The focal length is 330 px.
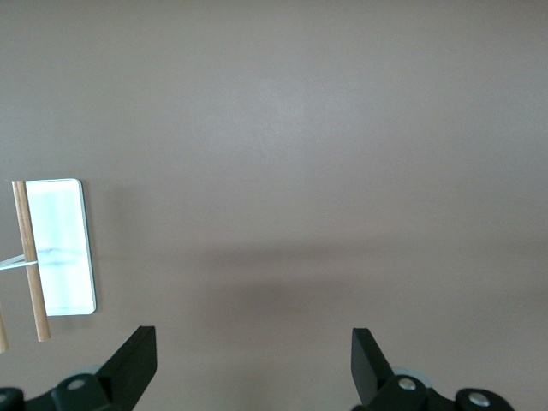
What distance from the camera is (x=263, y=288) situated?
1.911ft

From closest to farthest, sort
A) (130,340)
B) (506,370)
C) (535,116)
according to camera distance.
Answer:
(130,340), (535,116), (506,370)

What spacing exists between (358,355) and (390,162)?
17.92 inches

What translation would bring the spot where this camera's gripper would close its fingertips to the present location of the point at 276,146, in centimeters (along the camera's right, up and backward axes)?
(1.1, 16.5, -38.2)

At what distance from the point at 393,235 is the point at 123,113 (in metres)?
0.495

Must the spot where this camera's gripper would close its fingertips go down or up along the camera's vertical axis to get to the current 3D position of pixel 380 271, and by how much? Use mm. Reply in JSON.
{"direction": "down", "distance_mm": 46}

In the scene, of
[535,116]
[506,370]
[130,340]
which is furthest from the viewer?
[506,370]

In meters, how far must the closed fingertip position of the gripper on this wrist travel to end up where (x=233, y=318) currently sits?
0.453

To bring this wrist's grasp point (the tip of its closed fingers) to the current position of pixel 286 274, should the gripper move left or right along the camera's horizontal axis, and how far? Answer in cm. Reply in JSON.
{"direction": "right", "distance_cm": 2.7}

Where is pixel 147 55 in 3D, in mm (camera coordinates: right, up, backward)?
(-208, 249, -532)

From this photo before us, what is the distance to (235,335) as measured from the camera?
59.6 centimetres

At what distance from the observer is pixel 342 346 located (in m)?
0.593

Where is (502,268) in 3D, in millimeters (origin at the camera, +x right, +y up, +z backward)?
(387, -102, -565)

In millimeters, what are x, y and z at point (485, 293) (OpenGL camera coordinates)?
(364, -146, -572)

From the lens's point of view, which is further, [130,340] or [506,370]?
[506,370]

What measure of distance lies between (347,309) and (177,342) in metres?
0.312

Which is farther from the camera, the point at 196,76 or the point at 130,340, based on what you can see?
the point at 196,76

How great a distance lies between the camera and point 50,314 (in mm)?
596

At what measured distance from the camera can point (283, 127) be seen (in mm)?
542

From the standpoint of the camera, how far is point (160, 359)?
608mm

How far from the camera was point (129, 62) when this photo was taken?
1.753ft

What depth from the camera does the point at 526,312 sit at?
1.886 feet

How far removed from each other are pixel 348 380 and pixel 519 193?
0.439 metres

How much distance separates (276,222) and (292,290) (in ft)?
0.410

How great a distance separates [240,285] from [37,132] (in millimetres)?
431

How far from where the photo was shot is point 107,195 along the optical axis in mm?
567

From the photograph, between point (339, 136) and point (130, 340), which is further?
point (339, 136)
